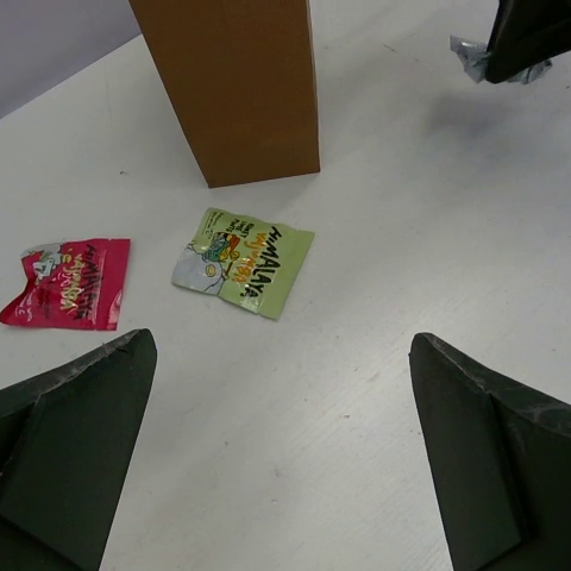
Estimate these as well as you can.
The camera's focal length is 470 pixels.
Seen from the wrist camera, the red packet at (68, 283) is offset from the fingertips by eight inches to the left.
Aligning the TCP with the green packet at (244, 262) requires a shift to the left.
Along the tool axis, the green packet at (244, 262) sits beyond the tool tip by eight inches.
